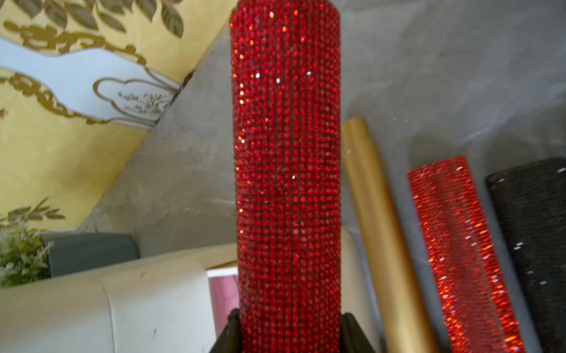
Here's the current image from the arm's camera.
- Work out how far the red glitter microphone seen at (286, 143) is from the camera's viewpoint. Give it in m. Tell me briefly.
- The red glitter microphone seen at (286, 143) has a depth from the camera of 0.066 m.
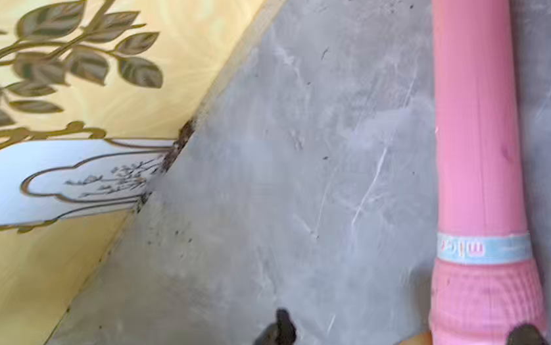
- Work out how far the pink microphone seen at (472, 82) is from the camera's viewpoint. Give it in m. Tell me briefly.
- The pink microphone seen at (472, 82) has a depth from the camera of 0.156 m.
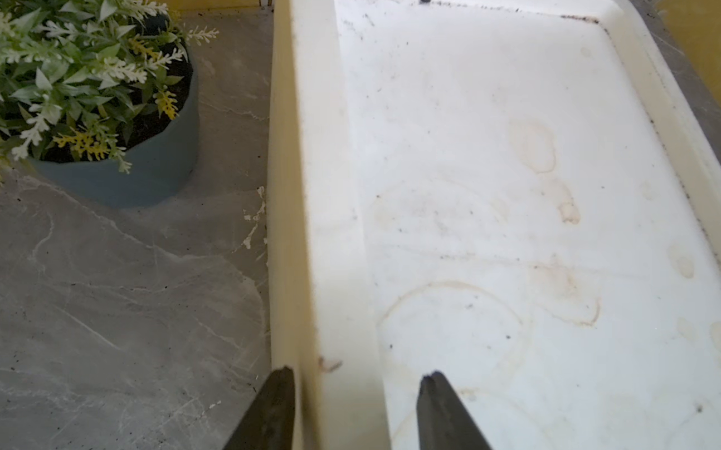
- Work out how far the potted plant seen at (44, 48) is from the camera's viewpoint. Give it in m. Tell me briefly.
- The potted plant seen at (44, 48) has a depth from the camera of 0.176 m.
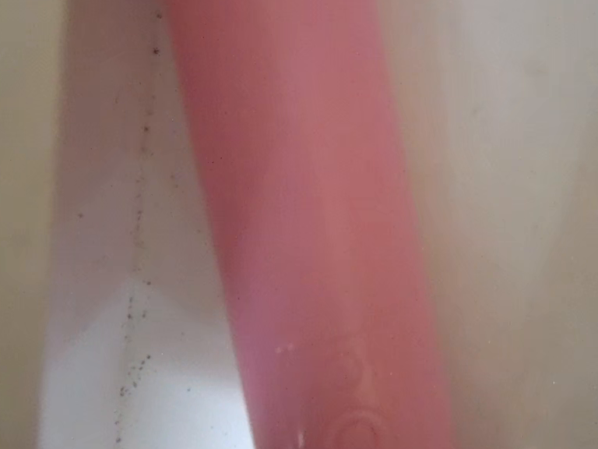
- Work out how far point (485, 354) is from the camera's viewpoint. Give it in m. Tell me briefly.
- Point (485, 354) has a depth from the camera of 0.104 m.
